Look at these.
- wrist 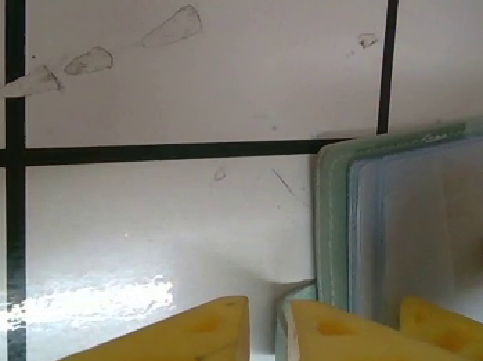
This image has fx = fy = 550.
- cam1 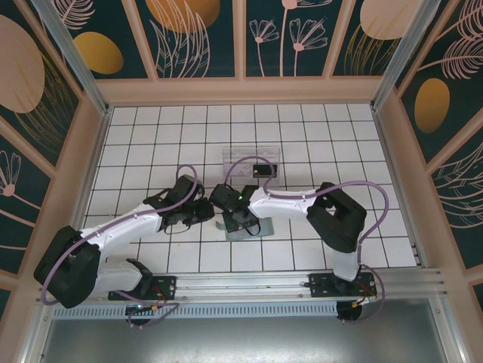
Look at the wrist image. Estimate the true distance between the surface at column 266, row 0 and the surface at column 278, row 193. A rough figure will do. Best guess: 0.05 m.
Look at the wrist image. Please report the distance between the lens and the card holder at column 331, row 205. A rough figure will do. The camera is 0.15 m from the card holder at column 331, row 205.
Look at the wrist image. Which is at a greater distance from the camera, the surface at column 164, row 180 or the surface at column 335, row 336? The surface at column 164, row 180 is more distant.
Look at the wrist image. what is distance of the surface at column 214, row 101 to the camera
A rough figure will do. 0.14 m from the camera.
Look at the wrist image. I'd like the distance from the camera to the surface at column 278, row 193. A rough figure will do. It's roughly 0.15 m from the lens.
